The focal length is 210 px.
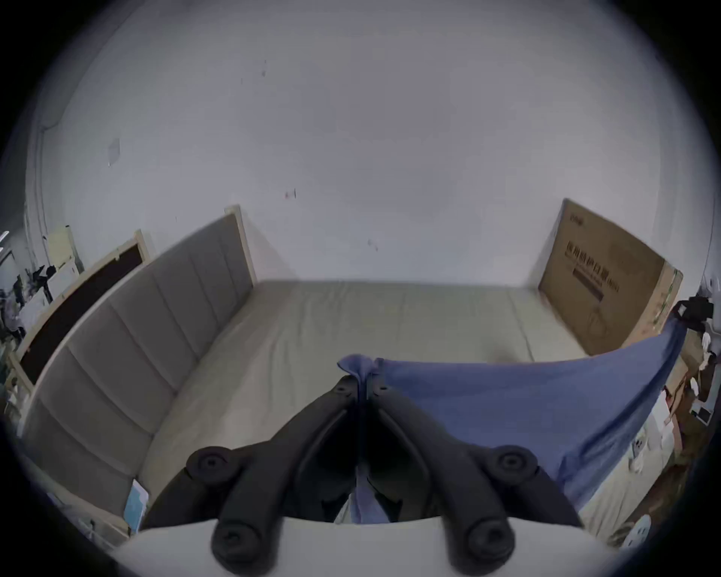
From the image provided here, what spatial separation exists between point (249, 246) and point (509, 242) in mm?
1196

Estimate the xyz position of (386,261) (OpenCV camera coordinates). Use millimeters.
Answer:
(109, -120, 910)

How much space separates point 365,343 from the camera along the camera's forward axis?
2.116ft

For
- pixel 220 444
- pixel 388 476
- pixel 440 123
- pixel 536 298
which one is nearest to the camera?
pixel 388 476

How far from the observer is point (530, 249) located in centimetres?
80.4

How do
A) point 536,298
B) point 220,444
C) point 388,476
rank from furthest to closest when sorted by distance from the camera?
1. point 536,298
2. point 220,444
3. point 388,476

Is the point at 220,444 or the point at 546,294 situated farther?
the point at 546,294

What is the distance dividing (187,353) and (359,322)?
0.591 meters

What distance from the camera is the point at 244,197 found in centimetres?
78.4

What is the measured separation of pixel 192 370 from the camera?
52.3 cm

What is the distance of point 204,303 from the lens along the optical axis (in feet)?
1.994

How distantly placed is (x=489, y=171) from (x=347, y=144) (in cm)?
55.3

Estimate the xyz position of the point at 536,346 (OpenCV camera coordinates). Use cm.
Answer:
(62.5, 20.5, 57.7)

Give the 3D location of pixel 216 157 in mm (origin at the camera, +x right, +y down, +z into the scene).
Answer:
(-631, -577, 677)

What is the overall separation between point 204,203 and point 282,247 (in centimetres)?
47.1

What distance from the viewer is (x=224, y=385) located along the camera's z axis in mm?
500

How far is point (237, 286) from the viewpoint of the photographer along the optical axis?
814mm

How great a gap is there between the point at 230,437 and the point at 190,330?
14.20 inches

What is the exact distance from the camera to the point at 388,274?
94.1 cm

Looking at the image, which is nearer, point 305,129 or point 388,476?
point 388,476

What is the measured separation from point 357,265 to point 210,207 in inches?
30.34

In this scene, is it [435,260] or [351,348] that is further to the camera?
[435,260]

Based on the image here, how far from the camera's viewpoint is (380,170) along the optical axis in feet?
2.317
